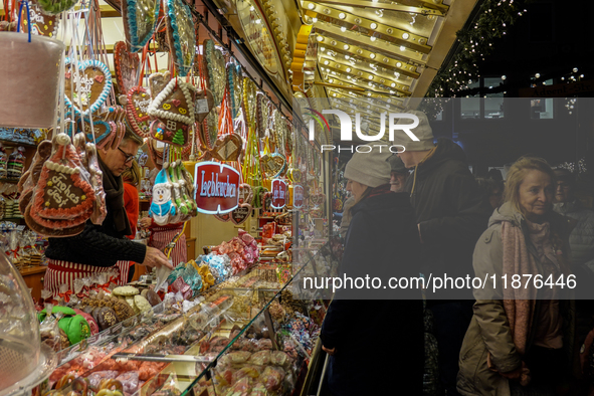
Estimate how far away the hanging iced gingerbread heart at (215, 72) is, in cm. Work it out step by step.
Endpoints: (210, 39), (219, 105)
Actual size ≈ 32.5 cm
Size in pixels = √((219 - 210)² + (105 - 39)²) = 67 px
Focal length ≈ 430 px
Depth = focal length × actual size / size in pixels = 430 × 32.5 / 67 = 208.6 cm
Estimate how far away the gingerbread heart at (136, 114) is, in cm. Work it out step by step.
Endpoints: (137, 85), (138, 135)
Actual size ≈ 20.1 cm
Size in pixels = √((138 - 137)² + (135 - 85)²) = 50 px
Depth = focal length × actual size / size in pixels = 430 × 20.1 / 50 = 172.9 cm
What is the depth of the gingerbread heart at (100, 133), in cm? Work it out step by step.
Endpoints: (85, 133), (115, 133)
Actual size ≈ 10.5 cm
Size in pixels = 115 - 85 = 30 px
Depth = focal length × actual size / size in pixels = 430 × 10.5 / 30 = 150.5 cm
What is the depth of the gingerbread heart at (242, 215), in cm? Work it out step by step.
Endpoints: (232, 222), (250, 205)
Actual size ≈ 19.1 cm
Size in pixels = √((250 - 232)² + (222 - 205)²) = 25 px
Depth = focal length × actual size / size in pixels = 430 × 19.1 / 25 = 328.5 cm
